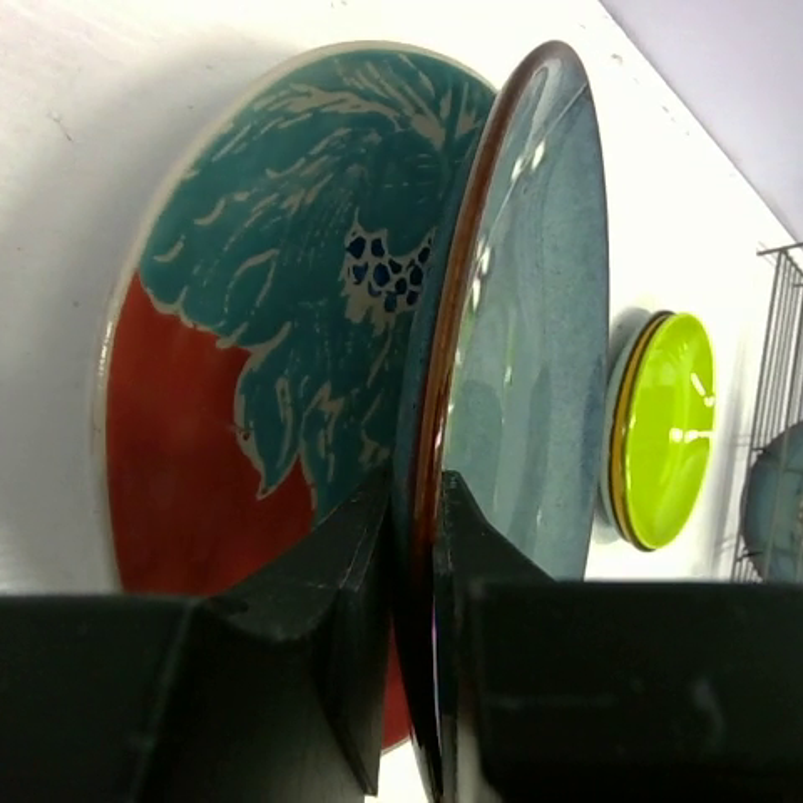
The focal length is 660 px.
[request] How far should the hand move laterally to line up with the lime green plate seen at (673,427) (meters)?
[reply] Right: 0.162 meters.
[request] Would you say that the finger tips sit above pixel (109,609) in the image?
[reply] Yes.
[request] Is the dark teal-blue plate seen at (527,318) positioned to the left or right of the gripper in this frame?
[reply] Right.
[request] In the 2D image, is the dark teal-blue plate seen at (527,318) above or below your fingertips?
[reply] Above.
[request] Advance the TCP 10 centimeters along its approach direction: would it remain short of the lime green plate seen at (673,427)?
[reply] Yes.
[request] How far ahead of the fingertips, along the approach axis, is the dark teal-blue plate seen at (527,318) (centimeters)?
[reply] Approximately 8.3 centimeters.
